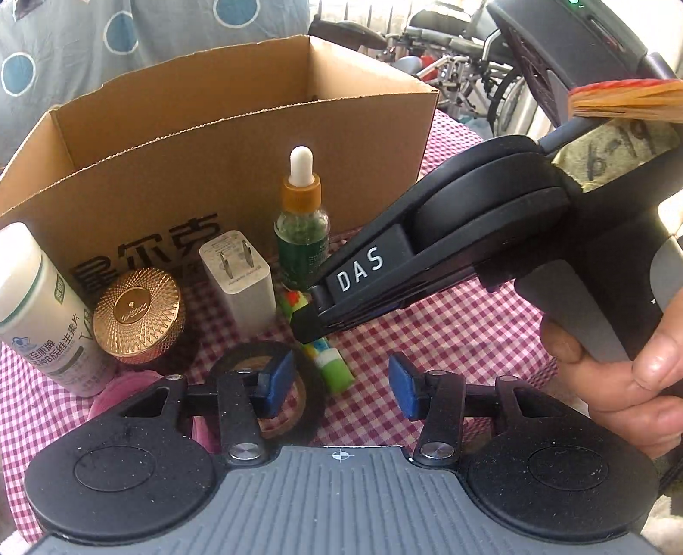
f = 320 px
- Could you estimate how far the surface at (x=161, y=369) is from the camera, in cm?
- Roughly 15.0 cm
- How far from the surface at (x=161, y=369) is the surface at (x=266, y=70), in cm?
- Roughly 31.1 cm
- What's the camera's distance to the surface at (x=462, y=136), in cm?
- Roughly 37.9 cm
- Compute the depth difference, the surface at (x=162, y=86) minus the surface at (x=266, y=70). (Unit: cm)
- Roughly -4.4 cm
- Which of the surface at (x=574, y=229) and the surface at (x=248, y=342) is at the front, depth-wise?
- The surface at (x=574, y=229)
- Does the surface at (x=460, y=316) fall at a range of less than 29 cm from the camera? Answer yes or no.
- Yes
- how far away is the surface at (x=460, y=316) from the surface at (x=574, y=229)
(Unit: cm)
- Roughly 14.2 cm
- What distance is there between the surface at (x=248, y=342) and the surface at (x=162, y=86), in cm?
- Roughly 27.8 cm
